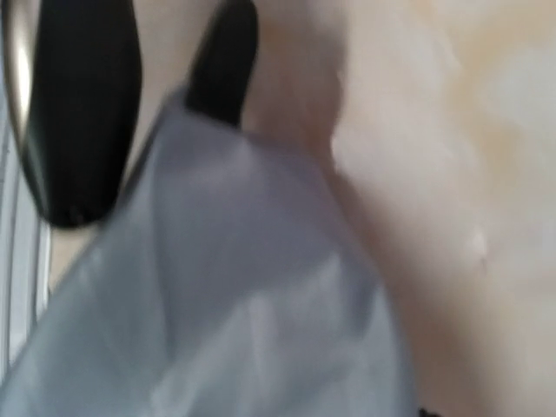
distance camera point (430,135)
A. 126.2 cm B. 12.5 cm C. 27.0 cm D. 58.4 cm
B
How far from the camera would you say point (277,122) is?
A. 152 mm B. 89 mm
A
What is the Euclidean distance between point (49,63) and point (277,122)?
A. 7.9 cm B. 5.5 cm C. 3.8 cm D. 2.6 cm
A
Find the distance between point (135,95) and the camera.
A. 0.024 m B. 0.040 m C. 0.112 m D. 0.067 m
C
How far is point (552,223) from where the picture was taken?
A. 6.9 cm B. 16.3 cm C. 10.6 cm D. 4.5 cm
C
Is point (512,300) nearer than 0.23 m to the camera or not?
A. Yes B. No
A
